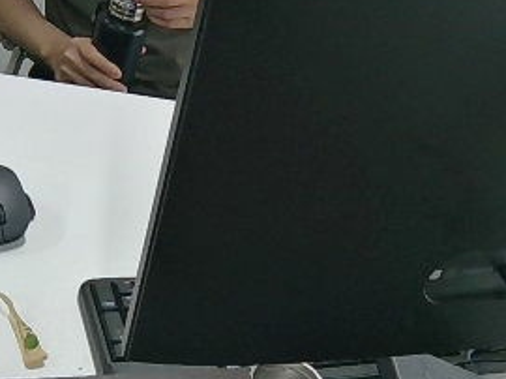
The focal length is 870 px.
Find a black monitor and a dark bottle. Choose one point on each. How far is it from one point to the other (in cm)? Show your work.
Black monitor: at (467, 10), depth ≈ 39.2 cm
Dark bottle: at (119, 30), depth ≈ 114.5 cm
Difference in the image plane ≈ 29.4 cm
Depth difference = 114.5 - 39.2 = 75.3 cm
Straight-line distance = √(difference in the image plane² + depth difference²) = √(29.4² + 75.3²) = 80.8 cm
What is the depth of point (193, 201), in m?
0.431
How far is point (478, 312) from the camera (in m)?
0.548
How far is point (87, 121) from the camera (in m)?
0.981
